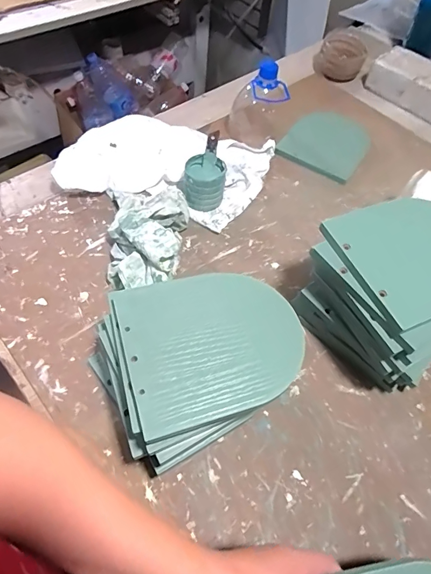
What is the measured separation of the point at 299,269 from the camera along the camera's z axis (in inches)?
23.41

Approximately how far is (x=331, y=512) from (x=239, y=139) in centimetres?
60.7

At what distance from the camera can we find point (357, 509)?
0.42 meters

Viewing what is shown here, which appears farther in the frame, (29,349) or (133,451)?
(29,349)

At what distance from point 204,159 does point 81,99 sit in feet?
3.68

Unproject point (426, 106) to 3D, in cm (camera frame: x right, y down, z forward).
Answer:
(44.4, -37.9, 81.9)

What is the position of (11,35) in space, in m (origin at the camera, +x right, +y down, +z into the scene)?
(-0.520, -0.639, 0.992)

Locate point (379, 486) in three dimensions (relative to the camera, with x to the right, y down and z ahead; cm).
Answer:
(18.3, 22.3, 43.7)

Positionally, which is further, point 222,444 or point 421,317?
point 222,444

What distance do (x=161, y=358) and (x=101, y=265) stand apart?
10.07 inches

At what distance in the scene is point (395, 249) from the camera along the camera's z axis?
1.383 ft

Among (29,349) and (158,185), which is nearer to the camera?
(29,349)

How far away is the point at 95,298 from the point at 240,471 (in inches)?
11.31

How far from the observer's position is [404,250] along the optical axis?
1.380 ft

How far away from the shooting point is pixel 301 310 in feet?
1.70

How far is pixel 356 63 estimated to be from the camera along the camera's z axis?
2.800 ft

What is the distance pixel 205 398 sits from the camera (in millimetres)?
347

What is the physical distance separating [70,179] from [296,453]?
50.5 centimetres

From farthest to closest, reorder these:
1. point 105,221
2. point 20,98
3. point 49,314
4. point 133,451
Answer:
point 20,98 > point 105,221 > point 49,314 > point 133,451

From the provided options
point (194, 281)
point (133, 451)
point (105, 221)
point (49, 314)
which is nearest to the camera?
point (133, 451)

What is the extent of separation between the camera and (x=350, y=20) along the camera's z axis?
117.3 cm

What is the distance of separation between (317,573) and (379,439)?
0.20m

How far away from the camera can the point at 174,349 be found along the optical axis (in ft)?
1.21
